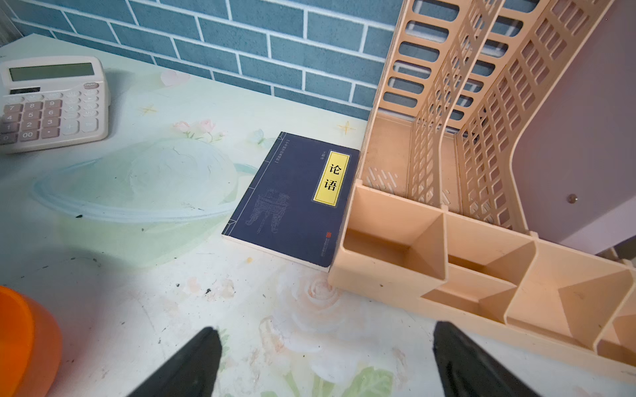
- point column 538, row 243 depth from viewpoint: 19.9 cm
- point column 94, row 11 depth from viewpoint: 40.4 cm
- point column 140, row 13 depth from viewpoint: 38.9 cm
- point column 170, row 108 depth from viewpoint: 37.6 cm
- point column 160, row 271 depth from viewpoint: 23.8 cm
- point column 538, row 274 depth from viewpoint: 23.4 cm
